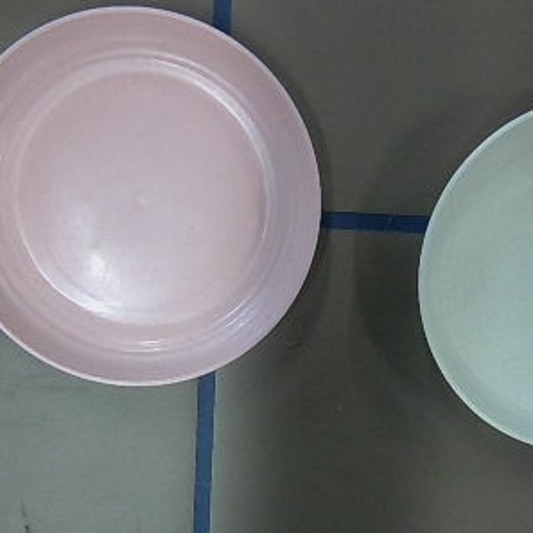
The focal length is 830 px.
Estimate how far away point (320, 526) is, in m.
0.516
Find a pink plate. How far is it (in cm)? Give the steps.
Location: (131, 194)
Edge pixels: (131, 8), (131, 384)
Size in pixels = 384 - 8 = 376 px
Real size ≈ 20.5 cm
Distance = focal length * real size / size in pixels = 830 * 20.5 / 376 = 45.3 cm
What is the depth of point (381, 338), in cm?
49.7
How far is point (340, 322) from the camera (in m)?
0.494
